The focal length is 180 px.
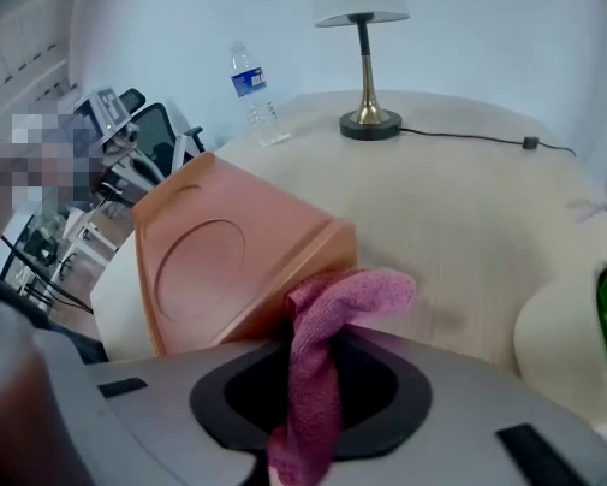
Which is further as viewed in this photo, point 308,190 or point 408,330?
point 308,190

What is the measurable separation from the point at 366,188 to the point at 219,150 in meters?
0.43

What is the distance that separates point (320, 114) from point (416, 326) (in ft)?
1.74

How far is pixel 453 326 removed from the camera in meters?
0.11

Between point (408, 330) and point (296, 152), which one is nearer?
point (408, 330)

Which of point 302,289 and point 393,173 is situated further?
point 393,173

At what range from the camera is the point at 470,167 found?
0.654ft

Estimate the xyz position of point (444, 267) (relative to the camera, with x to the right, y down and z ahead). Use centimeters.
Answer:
(13.1, 2.5, 14.1)

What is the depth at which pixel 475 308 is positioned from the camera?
0.11 meters

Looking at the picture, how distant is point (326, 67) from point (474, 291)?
2.819 ft

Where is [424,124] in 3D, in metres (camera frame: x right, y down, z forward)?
(0.262, -0.259, 0.299)

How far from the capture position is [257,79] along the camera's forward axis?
0.877 ft

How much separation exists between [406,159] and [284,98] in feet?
2.58

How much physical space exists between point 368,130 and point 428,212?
8.07 inches

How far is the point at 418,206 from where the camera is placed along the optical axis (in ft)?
0.61

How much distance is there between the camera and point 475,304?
113 millimetres

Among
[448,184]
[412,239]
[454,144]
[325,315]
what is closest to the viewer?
[325,315]

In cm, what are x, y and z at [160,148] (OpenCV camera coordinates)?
(-103.2, -65.4, 101.9)

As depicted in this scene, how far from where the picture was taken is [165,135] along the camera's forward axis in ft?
3.29

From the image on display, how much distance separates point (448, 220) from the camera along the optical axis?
165mm

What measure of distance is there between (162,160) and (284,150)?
1283mm

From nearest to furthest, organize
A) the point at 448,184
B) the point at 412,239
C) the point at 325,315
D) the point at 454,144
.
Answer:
the point at 325,315 → the point at 412,239 → the point at 448,184 → the point at 454,144

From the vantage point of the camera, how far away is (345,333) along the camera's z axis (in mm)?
86
